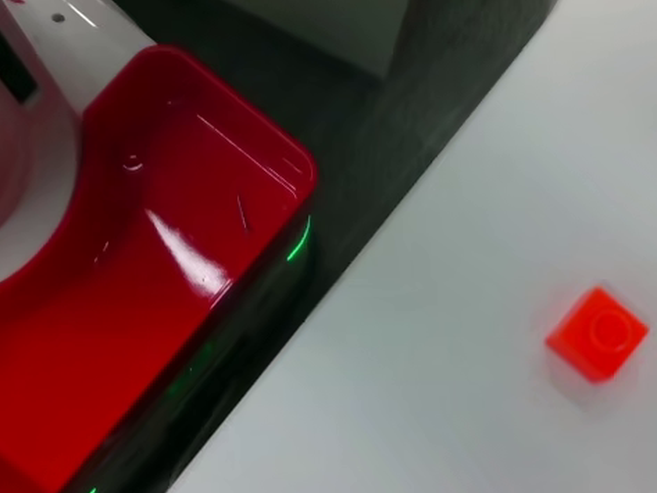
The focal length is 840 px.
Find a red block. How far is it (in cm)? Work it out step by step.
Position in the image: (596, 333)
Edges: (572, 366), (623, 305)
Apparent span = sqrt((623 - 572)^2 + (366 - 305)^2) = 80 px
Physical span ≈ 1.8 cm
Distance from the camera = focal length * physical span / apparent span = 840 * 1.8 / 80 = 18.9 cm
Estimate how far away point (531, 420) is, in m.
0.190
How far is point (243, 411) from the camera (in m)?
0.186
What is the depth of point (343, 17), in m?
0.839
